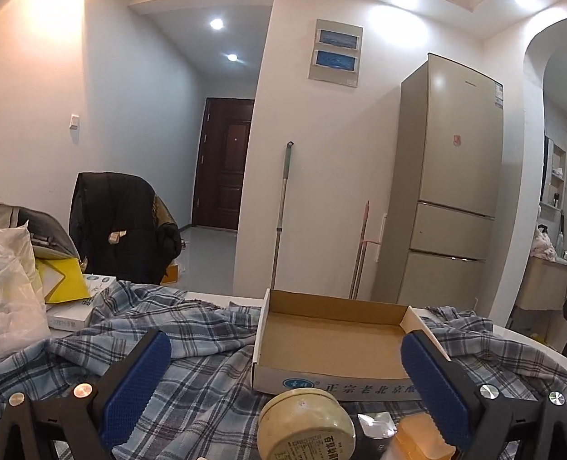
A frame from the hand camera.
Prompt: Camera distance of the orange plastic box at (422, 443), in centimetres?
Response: Around 15.1 centimetres.

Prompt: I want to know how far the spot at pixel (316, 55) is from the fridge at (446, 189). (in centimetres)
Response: Just about 117.6 centimetres.

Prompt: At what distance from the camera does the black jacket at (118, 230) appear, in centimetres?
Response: About 127.0 centimetres.

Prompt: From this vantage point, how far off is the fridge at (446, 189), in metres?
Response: It's roughly 1.221 metres from the lens.

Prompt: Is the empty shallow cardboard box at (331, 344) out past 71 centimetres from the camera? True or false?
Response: false

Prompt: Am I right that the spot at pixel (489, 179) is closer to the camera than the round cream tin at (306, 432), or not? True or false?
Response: false

